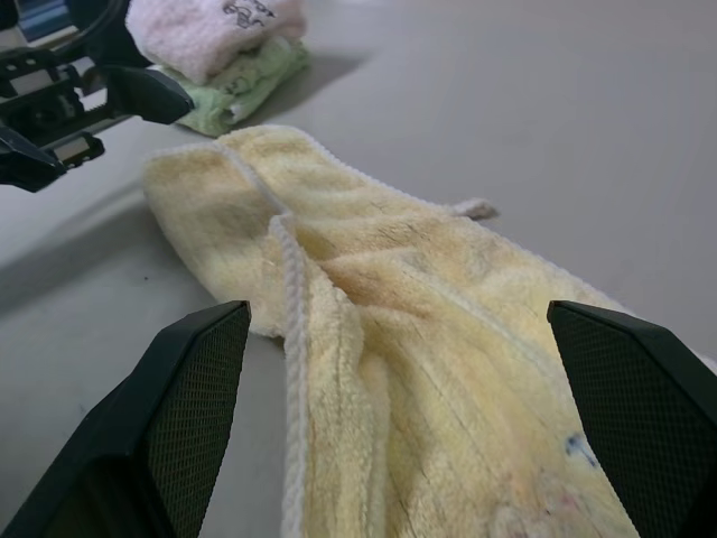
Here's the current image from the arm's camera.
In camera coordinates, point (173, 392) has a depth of 6.4 cm.
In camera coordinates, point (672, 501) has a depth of 6.4 cm.
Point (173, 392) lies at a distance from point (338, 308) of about 13.0 cm.
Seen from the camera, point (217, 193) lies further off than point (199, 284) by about 5.1 cm.
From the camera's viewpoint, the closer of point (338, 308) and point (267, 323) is point (338, 308).
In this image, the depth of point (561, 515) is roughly 15.6 cm.
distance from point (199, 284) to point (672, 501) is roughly 26.6 cm
